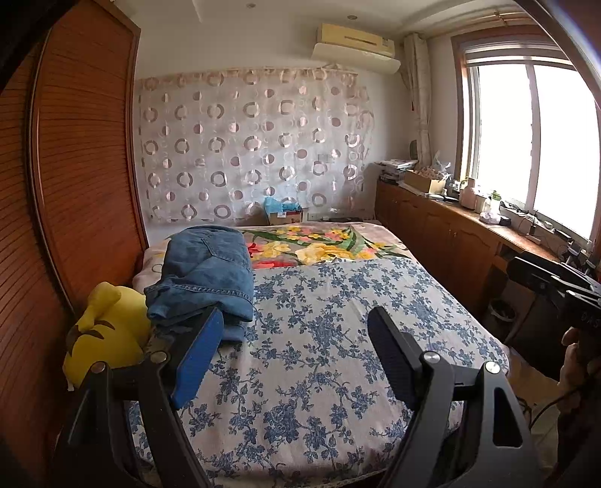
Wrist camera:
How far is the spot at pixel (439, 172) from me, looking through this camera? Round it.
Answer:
Roughly 160 cm from the viewpoint.
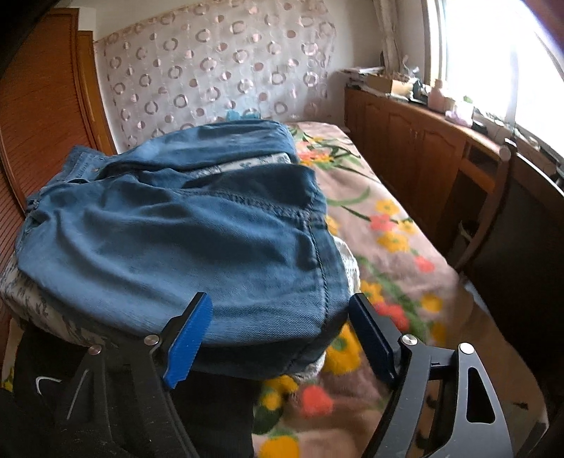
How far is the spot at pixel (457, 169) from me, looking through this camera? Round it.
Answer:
Roughly 76 cm from the viewpoint.
